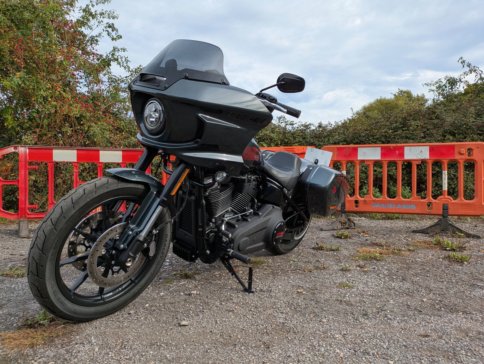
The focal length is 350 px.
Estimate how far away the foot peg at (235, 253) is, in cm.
195.6
